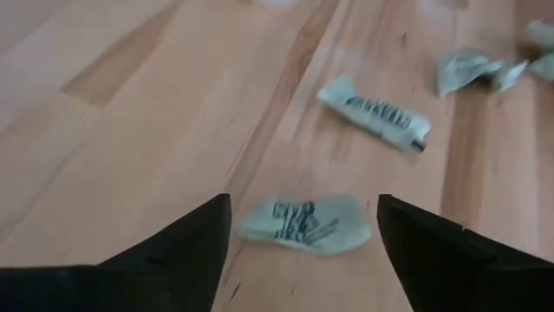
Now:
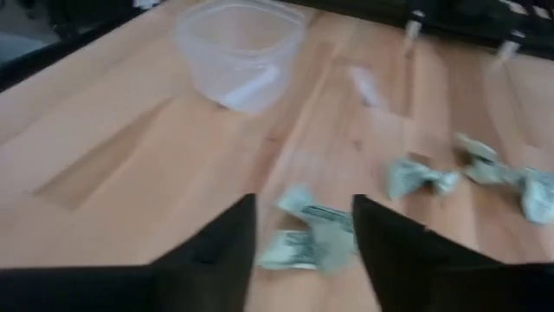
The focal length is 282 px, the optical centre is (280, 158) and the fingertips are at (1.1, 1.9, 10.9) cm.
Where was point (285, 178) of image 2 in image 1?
[323, 71]
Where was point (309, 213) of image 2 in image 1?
[352, 105]
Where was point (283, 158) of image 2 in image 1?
[320, 51]
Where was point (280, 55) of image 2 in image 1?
out of view
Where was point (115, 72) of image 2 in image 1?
out of view
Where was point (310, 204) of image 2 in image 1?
[353, 96]
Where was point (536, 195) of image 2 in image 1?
out of view
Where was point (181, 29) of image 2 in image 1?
out of view
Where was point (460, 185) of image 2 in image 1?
[523, 82]
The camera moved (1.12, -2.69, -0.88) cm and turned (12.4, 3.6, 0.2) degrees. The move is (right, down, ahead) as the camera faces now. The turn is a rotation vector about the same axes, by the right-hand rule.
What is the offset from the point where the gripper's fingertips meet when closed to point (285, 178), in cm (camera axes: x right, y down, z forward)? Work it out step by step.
Same point in image 1: (323, 71)
Lens distortion: small
With the camera's turn undone = (323, 71) rotated by (-12.4, -3.6, -0.2) degrees = (303, 135)
Parallax in y = 135 − 178 = -43 px
Pixels from centre = 135 − 158 = -23 px
Depth = (focal length × move down − pixels from centre × move ahead) / parallax = (282 × (-2.69) − (-23) × (-0.88)) / (-43) = (-758.58 − 20.24) / (-43) = -778.82 / (-43) = 18.1 cm
Right of the camera = (x − centre x) × depth / focal length = (285 − 280) × 18.1 / 282 = 0.3 cm
Down from the camera = (y − centre y) × depth / focal length = (178 − 158) × 18.1 / 282 = 1.3 cm
Offset = (right, down, depth) − fingertips = (0.3, 1.3, 18.1) − (1.1, 1.9, 10.9) = (-0.8, -0.6, 7.2) cm
Would the fingertips close on that exact spot? no
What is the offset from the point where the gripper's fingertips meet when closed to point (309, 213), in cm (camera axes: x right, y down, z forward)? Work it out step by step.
Same point in image 1: (352, 105)
Lens distortion: small
With the camera's turn undone = (352, 105) rotated by (-12.4, -3.6, -0.2) degrees = (332, 167)
Parallax in y = 167 − 213 = -46 px
Pixels from centre = 167 − 158 = 9 px
Depth = (focal length × move down − pixels from centre × move ahead) / parallax = (282 × (-2.69) − 9 × (-0.88)) / (-46) = (-758.58 − (-7.92)) / (-46) = -750.66 / (-46) = 16.3 cm
Right of the camera = (x − centre x) × depth / focal length = (309 − 280) × 16.3 / 282 = 1.7 cm
Down from the camera = (y − centre y) × depth / focal length = (213 − 158) × 16.3 / 282 = 3.2 cm
Offset = (right, down, depth) − fingertips = (1.7, 3.2, 16.3) − (1.1, 1.9, 10.9) = (0.6, 1.3, 5.4) cm
Would the fingertips close on that exact spot? no
